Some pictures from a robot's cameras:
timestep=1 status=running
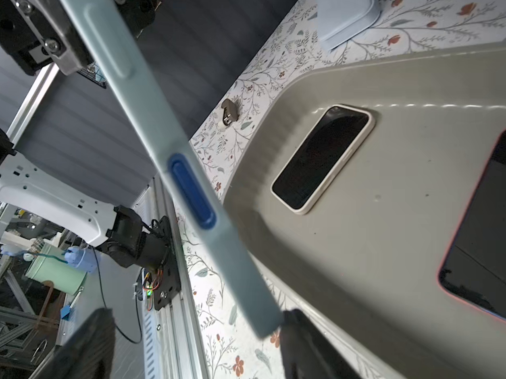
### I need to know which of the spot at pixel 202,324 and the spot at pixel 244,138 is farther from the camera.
the spot at pixel 244,138

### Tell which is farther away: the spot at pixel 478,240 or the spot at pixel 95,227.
the spot at pixel 95,227

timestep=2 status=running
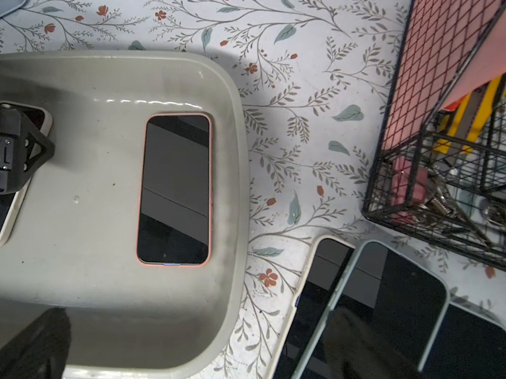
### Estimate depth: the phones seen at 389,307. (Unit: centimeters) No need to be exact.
26 centimetres

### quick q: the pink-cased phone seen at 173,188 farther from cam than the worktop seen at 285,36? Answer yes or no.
no

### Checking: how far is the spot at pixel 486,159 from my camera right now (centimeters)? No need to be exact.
31 centimetres

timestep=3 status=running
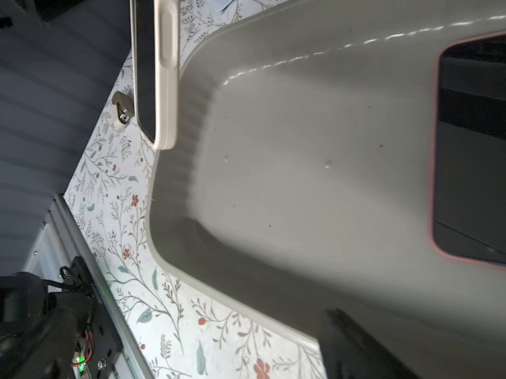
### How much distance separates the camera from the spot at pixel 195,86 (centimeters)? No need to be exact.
33 centimetres

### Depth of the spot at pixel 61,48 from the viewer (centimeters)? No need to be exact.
45 centimetres

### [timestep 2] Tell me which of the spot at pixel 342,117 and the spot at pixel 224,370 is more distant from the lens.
the spot at pixel 342,117

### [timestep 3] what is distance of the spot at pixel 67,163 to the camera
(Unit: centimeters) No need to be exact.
55 centimetres

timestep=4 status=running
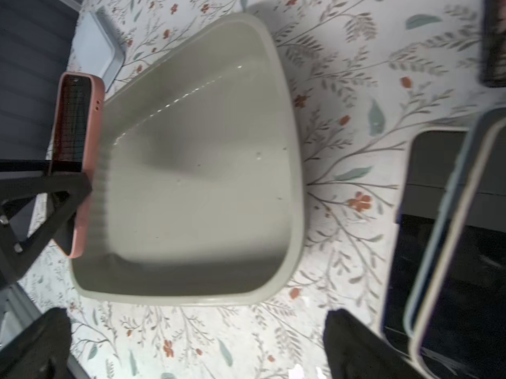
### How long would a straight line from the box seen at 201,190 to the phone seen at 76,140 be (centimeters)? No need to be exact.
16 centimetres

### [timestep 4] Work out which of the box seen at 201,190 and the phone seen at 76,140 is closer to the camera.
the phone

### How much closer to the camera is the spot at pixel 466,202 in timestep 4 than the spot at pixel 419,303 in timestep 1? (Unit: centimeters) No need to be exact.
8 centimetres

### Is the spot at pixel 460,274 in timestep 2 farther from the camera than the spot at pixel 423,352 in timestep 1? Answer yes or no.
yes

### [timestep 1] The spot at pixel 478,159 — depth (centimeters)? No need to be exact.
29 centimetres

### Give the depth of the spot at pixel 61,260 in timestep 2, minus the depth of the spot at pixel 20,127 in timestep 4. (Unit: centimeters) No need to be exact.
-32 centimetres

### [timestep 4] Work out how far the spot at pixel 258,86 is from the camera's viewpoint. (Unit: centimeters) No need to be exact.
31 centimetres

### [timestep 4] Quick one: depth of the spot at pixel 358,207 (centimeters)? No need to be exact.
25 centimetres

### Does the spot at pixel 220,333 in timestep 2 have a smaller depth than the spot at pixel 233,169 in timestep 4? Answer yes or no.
yes

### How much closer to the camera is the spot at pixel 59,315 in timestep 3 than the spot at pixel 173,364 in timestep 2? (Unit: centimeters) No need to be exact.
12 centimetres

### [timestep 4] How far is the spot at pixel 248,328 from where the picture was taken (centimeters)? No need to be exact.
28 centimetres

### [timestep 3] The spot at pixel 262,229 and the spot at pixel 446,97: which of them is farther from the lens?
the spot at pixel 262,229

